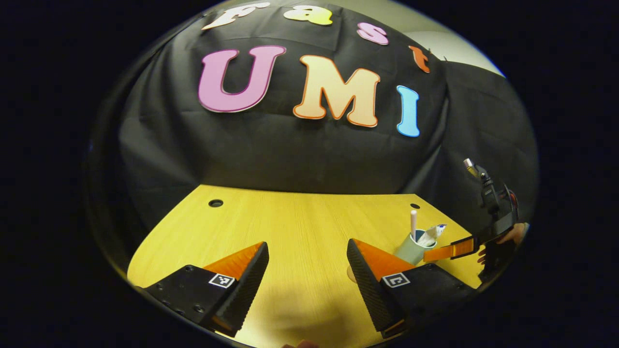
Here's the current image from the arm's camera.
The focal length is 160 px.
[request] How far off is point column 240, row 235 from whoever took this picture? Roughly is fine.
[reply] 34 centimetres
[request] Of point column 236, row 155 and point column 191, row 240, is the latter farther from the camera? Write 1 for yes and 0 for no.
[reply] 0
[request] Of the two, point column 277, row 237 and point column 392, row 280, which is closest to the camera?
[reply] point column 392, row 280
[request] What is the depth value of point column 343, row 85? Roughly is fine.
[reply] 48 centimetres
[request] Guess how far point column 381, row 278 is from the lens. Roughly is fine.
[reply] 7 centimetres
